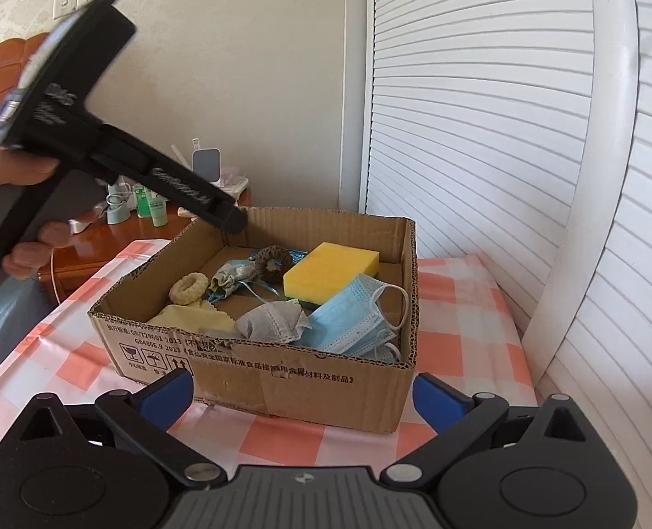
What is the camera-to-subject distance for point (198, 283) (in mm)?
324

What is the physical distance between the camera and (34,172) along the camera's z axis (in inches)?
4.50

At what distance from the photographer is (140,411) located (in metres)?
0.091

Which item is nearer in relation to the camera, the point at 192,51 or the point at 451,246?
the point at 451,246

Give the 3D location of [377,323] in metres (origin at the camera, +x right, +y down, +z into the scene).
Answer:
(0.036, 0.040, 0.230)

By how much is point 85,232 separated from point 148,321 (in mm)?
564

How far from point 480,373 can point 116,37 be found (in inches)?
14.06

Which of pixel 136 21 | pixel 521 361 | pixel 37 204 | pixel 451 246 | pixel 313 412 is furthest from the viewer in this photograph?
pixel 136 21

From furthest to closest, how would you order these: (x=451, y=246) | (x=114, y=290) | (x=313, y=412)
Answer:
(x=451, y=246), (x=114, y=290), (x=313, y=412)

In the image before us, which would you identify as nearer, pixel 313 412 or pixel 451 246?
pixel 313 412

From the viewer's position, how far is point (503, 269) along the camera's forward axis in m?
0.417

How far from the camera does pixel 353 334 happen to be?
0.779 feet

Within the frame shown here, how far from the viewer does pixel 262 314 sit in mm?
269

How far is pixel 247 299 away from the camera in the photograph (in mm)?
337

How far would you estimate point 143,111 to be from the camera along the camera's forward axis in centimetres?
77.9

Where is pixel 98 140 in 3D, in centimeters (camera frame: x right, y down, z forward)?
(-10.5, -6.1, 12.7)

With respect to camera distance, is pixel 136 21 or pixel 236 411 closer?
pixel 236 411

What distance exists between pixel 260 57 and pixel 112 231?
58.3 centimetres

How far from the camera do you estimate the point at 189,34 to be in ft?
2.320

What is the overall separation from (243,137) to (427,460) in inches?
37.41

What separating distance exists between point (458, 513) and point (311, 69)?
977 mm

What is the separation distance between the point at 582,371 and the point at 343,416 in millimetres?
229

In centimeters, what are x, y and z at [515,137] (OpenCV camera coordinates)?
(23.7, -16.2, 36.0)
